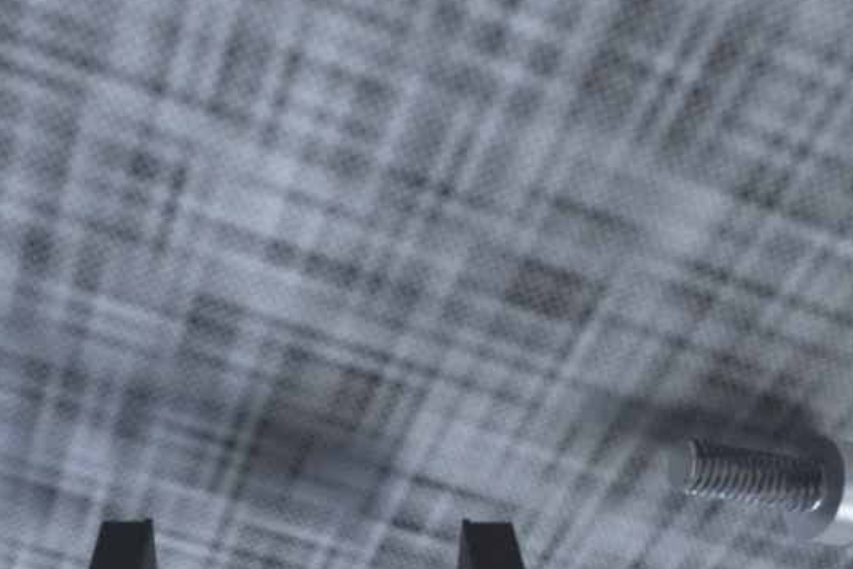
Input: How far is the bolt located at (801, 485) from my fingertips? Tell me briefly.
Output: Approximately 2.8 inches.
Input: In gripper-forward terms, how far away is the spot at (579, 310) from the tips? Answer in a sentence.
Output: It's 0.4 inches.
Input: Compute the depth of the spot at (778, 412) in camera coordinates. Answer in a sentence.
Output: Its depth is about 5.7 inches.
